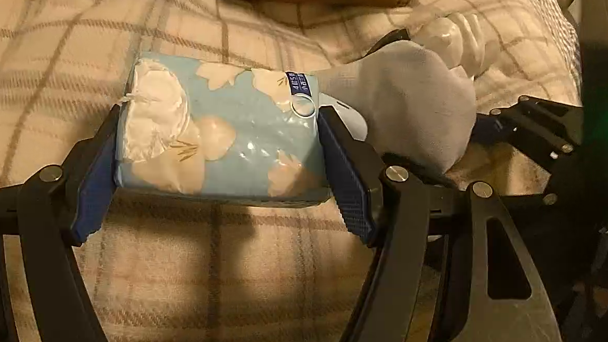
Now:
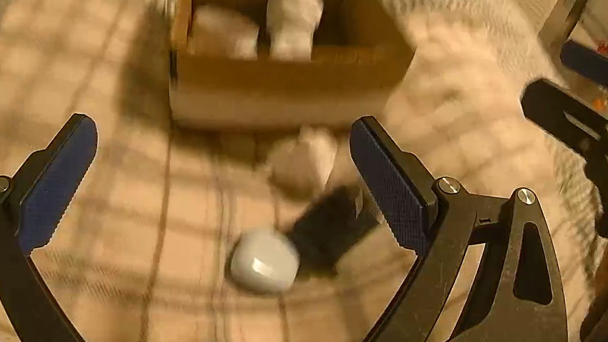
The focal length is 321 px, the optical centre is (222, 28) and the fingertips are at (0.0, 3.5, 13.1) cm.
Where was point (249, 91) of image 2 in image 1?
out of view
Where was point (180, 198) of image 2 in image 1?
[238, 35]
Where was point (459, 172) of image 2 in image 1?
[495, 41]
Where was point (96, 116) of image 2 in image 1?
out of view
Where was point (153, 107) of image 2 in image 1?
out of view
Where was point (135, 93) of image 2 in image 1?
out of view
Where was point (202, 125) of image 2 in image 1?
out of view
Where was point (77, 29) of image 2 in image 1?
out of view
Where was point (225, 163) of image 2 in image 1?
[272, 22]
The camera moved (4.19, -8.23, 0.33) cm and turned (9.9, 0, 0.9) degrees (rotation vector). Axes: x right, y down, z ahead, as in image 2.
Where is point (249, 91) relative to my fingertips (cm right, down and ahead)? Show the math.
In image 1: out of view, so can't triangulate
Depth by eye ≈ 25.7 cm
Right of the camera = (x − centre x) × depth ÷ focal length = (249 − 222) × 25.7 ÷ 321 = 2.2 cm
Down from the camera = (y − centre y) × depth ÷ focal length = (91 − 28) × 25.7 ÷ 321 = 5.0 cm
Offset = (right, down, depth) − fingertips = (2.2, 5.0, 25.7) − (0.0, 3.5, 13.1) = (2.2, 1.5, 12.6) cm
Would closing now pinch that exact spot? no
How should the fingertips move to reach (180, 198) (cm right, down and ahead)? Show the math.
In image 1: (238, 35)
Lens distortion: too large to triangulate
Depth by eye ≈ 21.1 cm
Right of the camera ≈ -3.1 cm
Down from the camera ≈ 12.5 cm
Offset = (right, down, depth) − fingertips = (-3.1, 12.5, 21.1) − (0.0, 3.5, 13.1) = (-3.1, 9.0, 8.0) cm
Would closing now pinch that exact spot? no
